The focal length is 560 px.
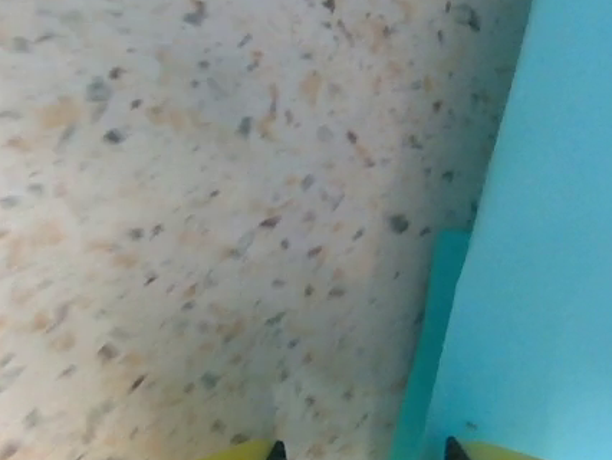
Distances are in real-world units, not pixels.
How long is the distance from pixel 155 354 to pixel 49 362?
1.5 centimetres

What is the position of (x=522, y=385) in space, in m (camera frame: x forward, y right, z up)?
(0.099, 0.040, -0.029)

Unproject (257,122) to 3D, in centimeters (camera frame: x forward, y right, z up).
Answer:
(8.9, -0.7, 1.6)

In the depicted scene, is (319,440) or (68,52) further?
(319,440)

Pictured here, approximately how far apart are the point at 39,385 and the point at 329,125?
0.060m

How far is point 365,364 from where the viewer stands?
101mm

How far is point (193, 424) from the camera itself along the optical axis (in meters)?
0.094

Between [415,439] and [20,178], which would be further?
[415,439]

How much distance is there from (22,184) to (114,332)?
0.082 ft

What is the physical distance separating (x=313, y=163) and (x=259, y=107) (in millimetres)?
12

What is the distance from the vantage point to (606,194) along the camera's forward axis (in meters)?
0.095

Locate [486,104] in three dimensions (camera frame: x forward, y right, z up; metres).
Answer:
(0.099, 0.032, 0.022)

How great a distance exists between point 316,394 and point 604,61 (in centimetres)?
7.5

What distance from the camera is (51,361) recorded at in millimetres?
87

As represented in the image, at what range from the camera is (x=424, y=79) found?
95 millimetres

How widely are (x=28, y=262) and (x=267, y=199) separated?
0.117 ft

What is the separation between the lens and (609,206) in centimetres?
9.5

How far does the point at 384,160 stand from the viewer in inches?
3.76

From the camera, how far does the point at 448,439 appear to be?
0.305ft

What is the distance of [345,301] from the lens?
98mm
